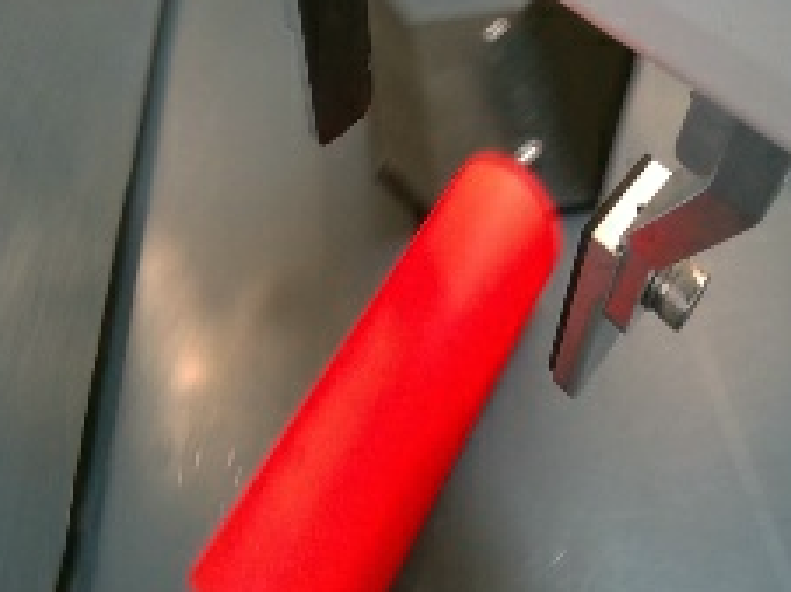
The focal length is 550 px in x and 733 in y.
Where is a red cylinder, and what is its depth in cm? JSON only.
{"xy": [302, 565], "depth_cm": 14.8}
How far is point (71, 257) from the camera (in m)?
0.227
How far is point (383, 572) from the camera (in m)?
0.162
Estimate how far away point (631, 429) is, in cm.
21.3
